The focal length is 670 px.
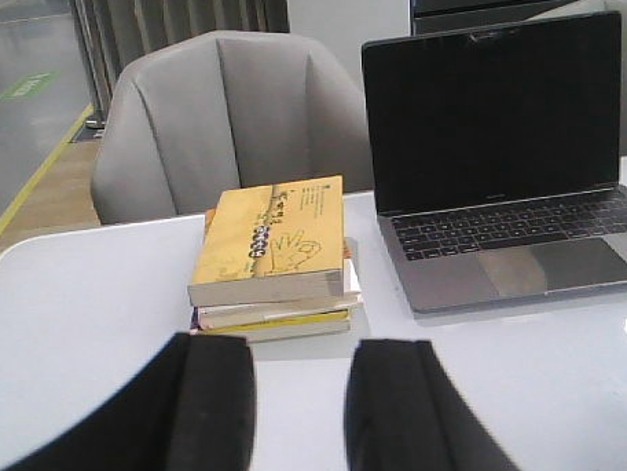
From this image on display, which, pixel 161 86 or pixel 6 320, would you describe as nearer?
pixel 6 320

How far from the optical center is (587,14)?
0.774 metres

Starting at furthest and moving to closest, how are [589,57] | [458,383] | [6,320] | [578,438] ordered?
[589,57]
[6,320]
[458,383]
[578,438]

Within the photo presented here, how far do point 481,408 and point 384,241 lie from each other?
28.9 centimetres

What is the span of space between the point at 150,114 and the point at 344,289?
2.002ft

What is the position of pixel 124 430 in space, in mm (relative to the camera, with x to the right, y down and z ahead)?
(-24, 24, 85)

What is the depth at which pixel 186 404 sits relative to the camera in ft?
0.308

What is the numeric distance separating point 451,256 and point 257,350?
23.6cm

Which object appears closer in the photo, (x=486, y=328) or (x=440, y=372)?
(x=440, y=372)

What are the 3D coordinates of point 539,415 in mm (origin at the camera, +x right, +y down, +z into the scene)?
(173, 137, 524)

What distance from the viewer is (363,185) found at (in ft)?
3.641

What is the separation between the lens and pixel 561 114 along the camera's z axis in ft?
2.640

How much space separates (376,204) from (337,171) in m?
0.315

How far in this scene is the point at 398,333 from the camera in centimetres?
63.1

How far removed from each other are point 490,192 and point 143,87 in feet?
1.957

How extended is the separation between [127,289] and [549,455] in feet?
1.536

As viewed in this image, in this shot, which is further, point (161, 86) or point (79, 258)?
point (161, 86)

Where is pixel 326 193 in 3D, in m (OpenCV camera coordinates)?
(0.015, -0.047, 0.757)

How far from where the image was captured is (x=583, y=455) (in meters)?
0.486

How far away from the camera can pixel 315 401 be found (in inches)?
22.12

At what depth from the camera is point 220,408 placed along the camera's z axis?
0.309ft

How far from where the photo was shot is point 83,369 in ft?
2.070

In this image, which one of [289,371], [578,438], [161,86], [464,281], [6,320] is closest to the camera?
[578,438]
